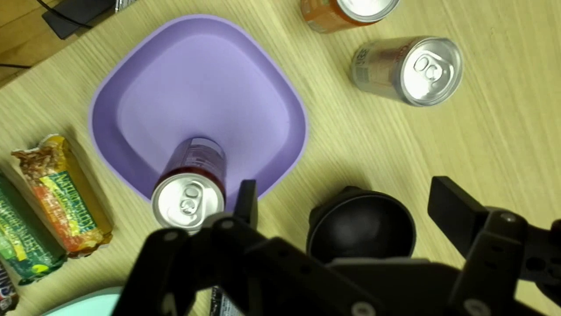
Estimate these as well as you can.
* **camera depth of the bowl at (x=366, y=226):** 0.386 m
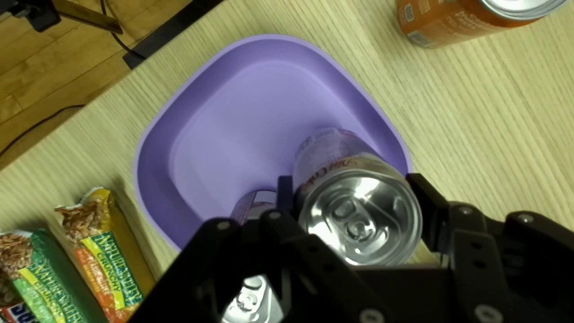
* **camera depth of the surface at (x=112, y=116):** 0.264 m
